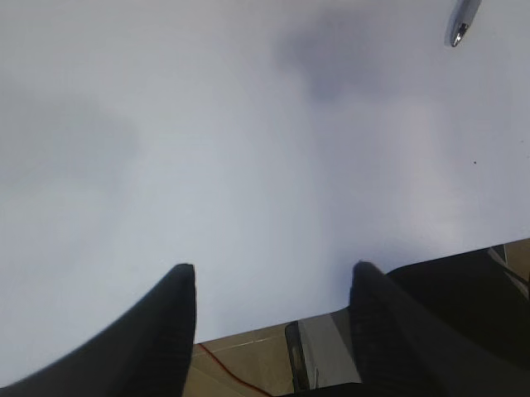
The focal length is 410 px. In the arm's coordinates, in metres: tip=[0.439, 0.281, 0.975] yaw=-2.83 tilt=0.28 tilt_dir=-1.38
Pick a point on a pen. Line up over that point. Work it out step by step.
Pen: at (466, 22)
Where the gripper would land: (260, 201)
Gap right in the picture ≈ 0.152 m
Gap up in the picture ≈ 0.135 m
Picture right, in the arm's axes = (cos(yaw), sin(yaw)) = (cos(-2.83), sin(-2.83)) = (-0.952, -0.307)
Picture up, in the arm's axes = (-sin(yaw), cos(yaw)) = (0.307, -0.952)
Move = gap right × picture right + gap up × picture up = 0.152 × (-0.952, -0.307) + 0.135 × (0.307, -0.952) = (-0.103, -0.175) m
New position = tip + move = (0.439, 0.281) + (-0.103, -0.175) = (0.336, 0.106) m
Distance to move = √((-0.103)² + (-0.175)²) = 0.203 m
Lined up already (within 0.02 m)? 0.203 ≥ 0.02, so no
